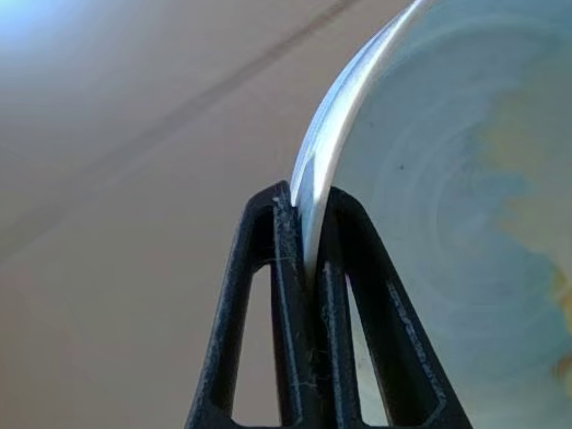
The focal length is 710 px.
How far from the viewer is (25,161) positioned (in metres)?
0.439

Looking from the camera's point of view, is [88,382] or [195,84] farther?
[195,84]

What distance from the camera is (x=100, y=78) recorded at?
45.2 centimetres

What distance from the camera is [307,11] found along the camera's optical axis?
1.382ft

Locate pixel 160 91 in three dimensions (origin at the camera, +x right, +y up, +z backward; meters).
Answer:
(-0.077, 0.074, -0.430)

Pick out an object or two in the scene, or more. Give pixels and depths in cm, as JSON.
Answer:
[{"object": "dish", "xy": [469, 300], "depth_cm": 17.8}]

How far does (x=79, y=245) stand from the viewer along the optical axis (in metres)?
0.391

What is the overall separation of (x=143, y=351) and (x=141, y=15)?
23.3 centimetres

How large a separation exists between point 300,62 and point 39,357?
0.704 ft

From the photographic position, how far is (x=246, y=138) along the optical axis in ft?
1.284

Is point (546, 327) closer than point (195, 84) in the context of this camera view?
Yes

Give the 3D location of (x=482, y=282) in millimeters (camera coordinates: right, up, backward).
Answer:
(48, -17, -177)

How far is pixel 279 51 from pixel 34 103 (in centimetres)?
17.0

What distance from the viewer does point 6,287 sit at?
0.396 metres

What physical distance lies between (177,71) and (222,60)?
0.030 metres

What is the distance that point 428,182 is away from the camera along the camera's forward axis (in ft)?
0.559

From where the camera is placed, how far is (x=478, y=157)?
17.2 cm
